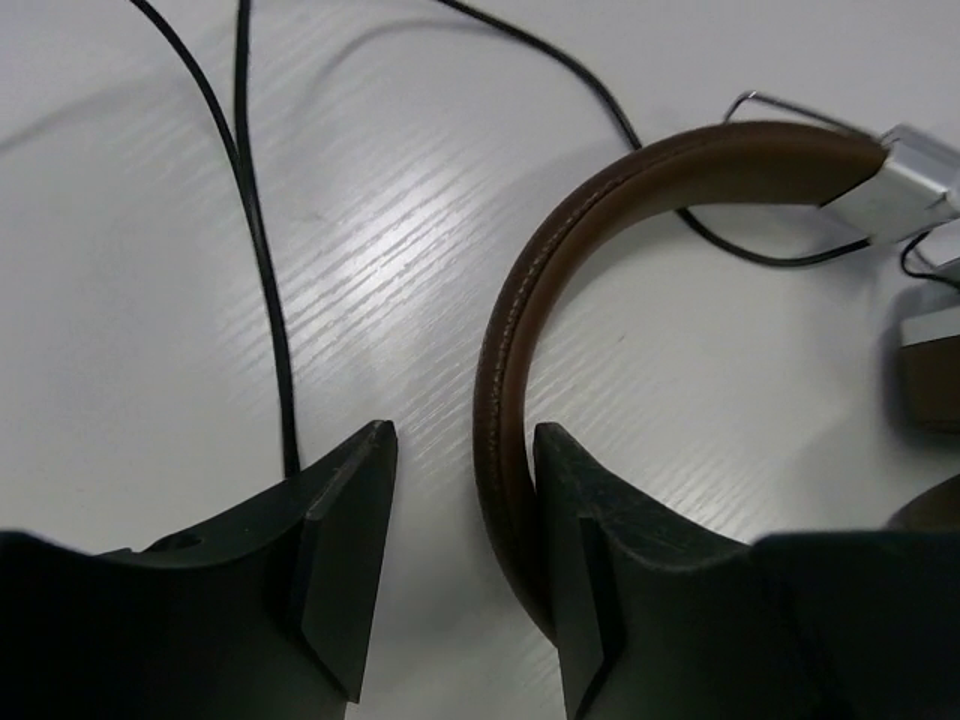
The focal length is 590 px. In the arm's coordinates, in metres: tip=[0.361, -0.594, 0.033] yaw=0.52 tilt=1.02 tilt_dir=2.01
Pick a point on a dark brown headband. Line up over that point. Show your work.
Dark brown headband: pixel (510, 330)
Spot straight below the gripper: (461, 432)
Gap right in the image: about 0.009 m
Gap up in the image: about 0.022 m
Image right, in the arm's axes = (cos(yaw), sin(yaw)) = (cos(0.52), sin(0.52)) = (0.868, 0.497)
Image up, in the arm's axes = (-sin(yaw), cos(yaw)) = (-0.497, 0.868)
Move = gap right * image right + gap up * image up = 0.009 * (0.868, 0.497) + 0.022 * (-0.497, 0.868) = (-0.003, 0.024) m
Goal = tip + move = (0.361, -0.594) + (-0.003, 0.024) = (0.358, -0.570) m
Distance to move = sqrt((-0.003)^2 + 0.024^2) = 0.024 m
Lined up already (within 0.02 m)? 0.024 >= 0.02, so no
